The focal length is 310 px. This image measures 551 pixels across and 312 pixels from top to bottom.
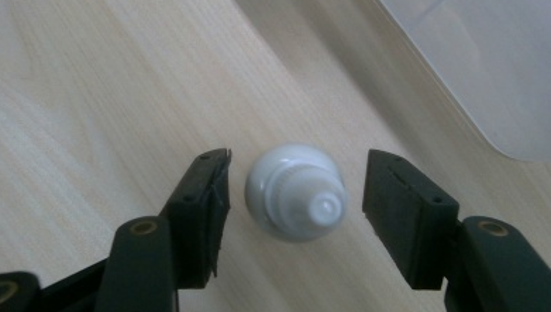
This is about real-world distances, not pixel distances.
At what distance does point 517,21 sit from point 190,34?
0.162m

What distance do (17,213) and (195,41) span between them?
0.358 feet

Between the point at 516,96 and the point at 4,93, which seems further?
the point at 516,96

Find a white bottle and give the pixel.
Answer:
(295, 192)

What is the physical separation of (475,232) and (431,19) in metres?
0.124

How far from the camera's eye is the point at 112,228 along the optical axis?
13.4 centimetres

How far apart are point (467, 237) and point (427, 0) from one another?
0.131 m

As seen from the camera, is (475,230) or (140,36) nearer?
(475,230)

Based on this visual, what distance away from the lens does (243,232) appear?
0.140m

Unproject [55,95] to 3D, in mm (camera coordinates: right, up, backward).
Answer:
(-98, 27, -133)

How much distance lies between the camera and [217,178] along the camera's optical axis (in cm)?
8.5

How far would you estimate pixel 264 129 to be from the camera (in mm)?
142

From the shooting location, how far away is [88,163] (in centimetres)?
13.4

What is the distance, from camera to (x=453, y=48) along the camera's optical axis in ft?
0.497

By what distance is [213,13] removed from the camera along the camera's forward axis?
141 millimetres

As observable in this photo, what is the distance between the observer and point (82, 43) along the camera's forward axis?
0.443 ft

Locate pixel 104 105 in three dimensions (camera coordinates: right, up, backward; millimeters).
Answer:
(-77, 23, -135)

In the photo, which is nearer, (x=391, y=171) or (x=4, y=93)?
(x=391, y=171)
